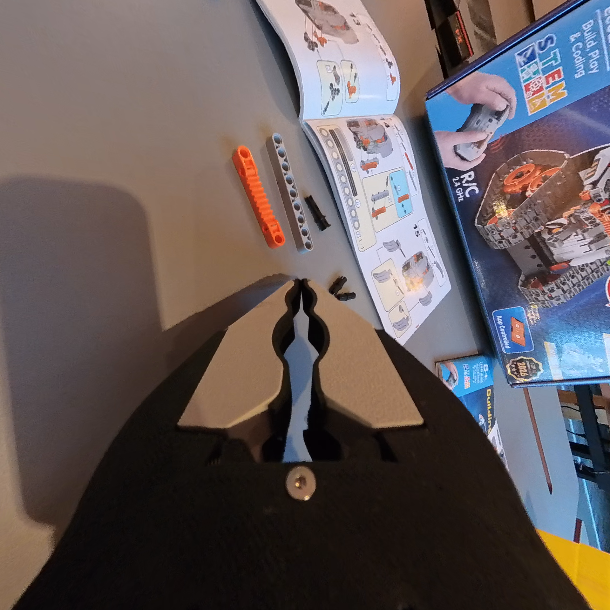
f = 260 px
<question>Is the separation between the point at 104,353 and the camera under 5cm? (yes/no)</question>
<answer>no</answer>
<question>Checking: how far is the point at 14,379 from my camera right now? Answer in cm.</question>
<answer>8.6cm or so.</answer>
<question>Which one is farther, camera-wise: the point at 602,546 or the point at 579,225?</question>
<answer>Looks like the point at 602,546.</answer>
